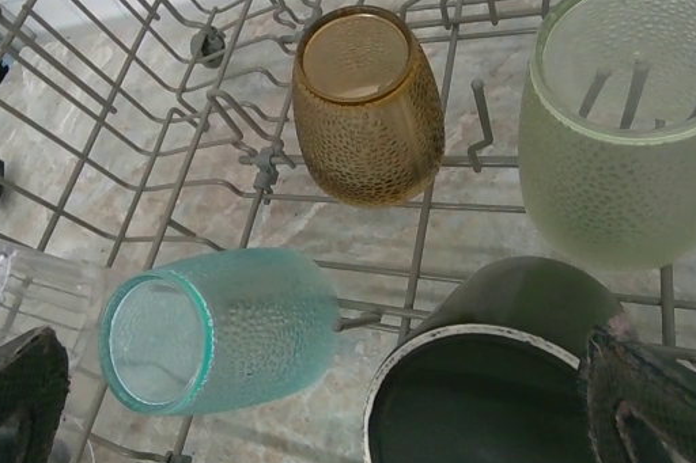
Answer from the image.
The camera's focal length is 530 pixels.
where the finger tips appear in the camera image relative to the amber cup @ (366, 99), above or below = below
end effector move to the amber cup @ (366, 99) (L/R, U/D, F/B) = right by 1.8 cm, then up by 0.6 cm, then forward by 12.2 cm
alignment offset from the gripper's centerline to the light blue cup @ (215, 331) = left by 3.8 cm, then down by 6.8 cm
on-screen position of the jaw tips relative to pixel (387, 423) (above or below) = above
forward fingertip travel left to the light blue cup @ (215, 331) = 7.7 cm
